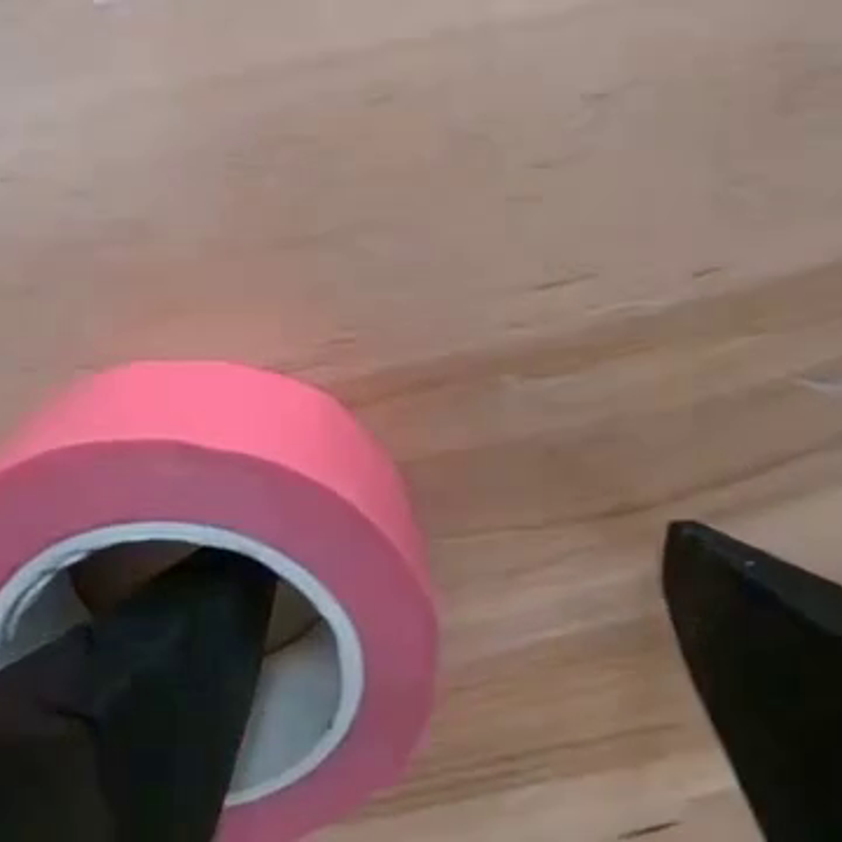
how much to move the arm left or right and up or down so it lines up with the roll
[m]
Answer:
left: 0.031m and up: 0.026m
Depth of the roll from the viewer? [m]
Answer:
0.075m
